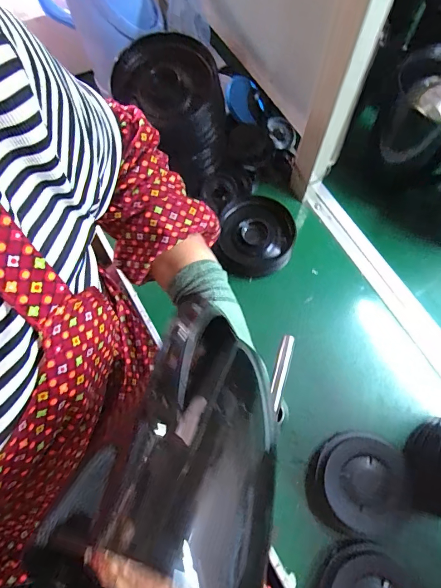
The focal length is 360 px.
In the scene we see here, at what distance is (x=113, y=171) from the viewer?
1.148 ft

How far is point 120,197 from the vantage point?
0.381 meters

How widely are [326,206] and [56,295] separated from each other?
0.492 metres

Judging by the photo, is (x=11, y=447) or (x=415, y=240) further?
(x=415, y=240)

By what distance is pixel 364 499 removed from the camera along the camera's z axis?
0.458 metres

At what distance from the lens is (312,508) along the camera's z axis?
0.469 m

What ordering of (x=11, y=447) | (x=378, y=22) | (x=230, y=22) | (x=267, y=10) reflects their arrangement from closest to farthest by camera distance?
(x=11, y=447) < (x=378, y=22) < (x=267, y=10) < (x=230, y=22)

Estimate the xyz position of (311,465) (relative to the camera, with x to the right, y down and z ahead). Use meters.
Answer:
(0.122, 0.232, 0.490)

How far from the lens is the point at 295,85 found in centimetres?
55.7

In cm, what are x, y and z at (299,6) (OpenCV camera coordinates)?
(10.6, -38.6, 48.6)

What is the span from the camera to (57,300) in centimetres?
24.9

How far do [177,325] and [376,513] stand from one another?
1.294 feet

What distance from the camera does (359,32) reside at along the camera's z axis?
38.4 centimetres

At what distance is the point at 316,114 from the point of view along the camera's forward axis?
20.55 inches

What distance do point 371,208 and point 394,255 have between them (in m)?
0.093

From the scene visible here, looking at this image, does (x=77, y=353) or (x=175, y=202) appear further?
(x=175, y=202)

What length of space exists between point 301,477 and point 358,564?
4.32 inches

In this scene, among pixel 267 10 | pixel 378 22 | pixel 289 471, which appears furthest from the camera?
pixel 267 10

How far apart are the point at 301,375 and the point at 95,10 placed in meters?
0.610

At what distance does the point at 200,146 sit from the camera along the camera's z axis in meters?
0.545

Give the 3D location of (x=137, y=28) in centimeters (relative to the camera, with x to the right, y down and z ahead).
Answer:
(-12.5, -39.9, 54.5)

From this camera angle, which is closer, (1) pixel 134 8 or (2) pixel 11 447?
(2) pixel 11 447

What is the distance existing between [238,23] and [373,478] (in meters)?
0.735
